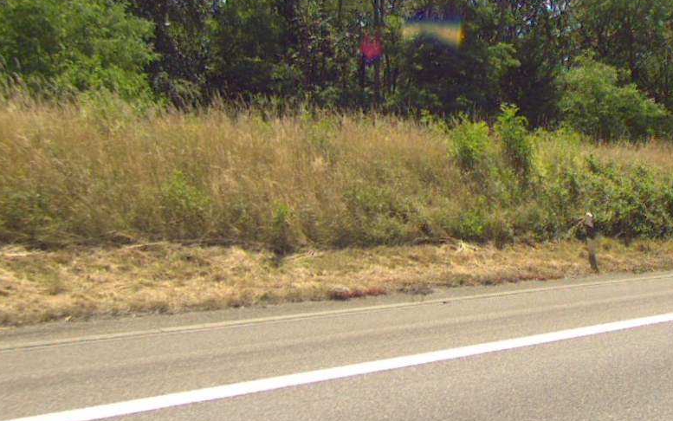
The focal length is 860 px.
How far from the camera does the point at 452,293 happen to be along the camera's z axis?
12.6 m

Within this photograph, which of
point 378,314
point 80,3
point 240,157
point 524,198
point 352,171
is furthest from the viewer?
point 80,3

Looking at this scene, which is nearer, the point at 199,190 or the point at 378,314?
the point at 378,314

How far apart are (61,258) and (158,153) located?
2.87 m

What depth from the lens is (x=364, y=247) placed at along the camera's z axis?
1483 cm

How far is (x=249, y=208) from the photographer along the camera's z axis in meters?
14.0

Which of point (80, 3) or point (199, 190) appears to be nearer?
point (199, 190)

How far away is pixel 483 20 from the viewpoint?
44411 mm

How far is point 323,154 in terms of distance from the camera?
16.4 metres

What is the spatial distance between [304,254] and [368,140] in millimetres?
4229

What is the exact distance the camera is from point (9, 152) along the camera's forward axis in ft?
41.2

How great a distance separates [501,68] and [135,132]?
27.0 metres

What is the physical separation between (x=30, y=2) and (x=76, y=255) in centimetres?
1259

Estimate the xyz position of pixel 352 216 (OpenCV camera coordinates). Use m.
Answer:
(0.30, 0.11, 15.24)

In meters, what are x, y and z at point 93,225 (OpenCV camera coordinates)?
(-3.44, 0.20, 12.37)

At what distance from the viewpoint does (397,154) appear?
57.9ft

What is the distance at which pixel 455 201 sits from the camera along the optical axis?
54.6ft

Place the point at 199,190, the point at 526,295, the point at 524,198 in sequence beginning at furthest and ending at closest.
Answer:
the point at 524,198 → the point at 199,190 → the point at 526,295

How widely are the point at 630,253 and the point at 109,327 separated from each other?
11.2 meters

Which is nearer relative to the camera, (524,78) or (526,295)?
(526,295)

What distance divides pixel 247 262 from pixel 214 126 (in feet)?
10.3

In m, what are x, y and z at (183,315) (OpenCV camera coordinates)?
(-1.79, 1.18, 10.18)

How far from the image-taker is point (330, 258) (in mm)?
13885
